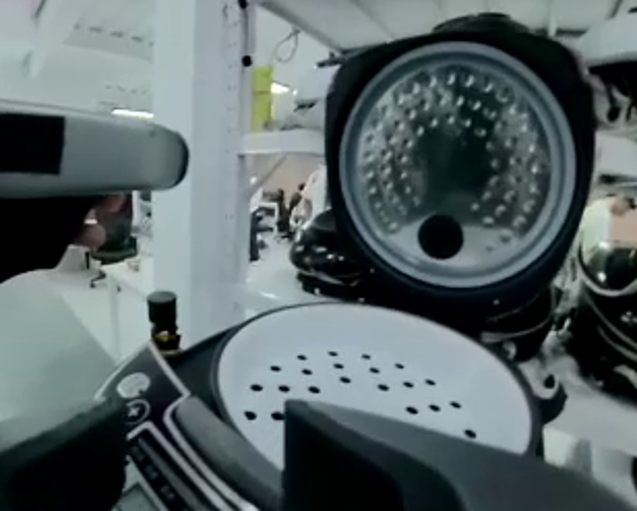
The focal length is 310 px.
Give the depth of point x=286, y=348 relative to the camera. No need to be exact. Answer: 31 centimetres
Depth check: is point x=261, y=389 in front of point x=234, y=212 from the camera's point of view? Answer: yes
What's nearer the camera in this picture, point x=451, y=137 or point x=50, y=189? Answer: point x=50, y=189
